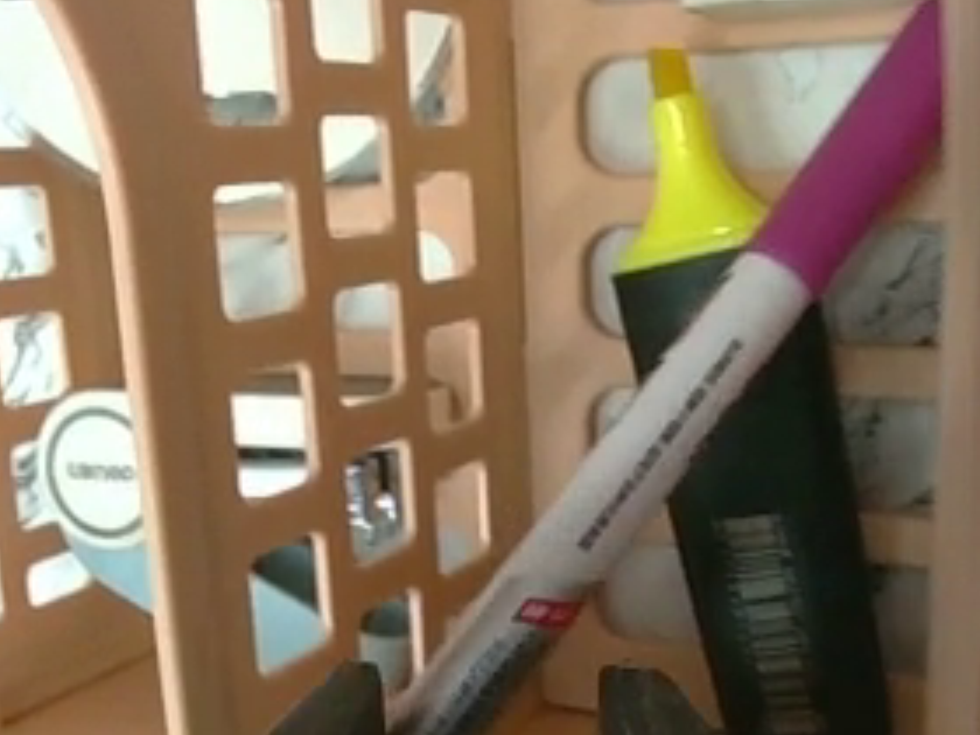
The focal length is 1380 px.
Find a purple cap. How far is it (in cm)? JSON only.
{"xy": [887, 131], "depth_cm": 16.5}
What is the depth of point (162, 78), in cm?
13.4
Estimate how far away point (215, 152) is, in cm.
14.3
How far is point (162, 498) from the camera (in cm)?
14.0
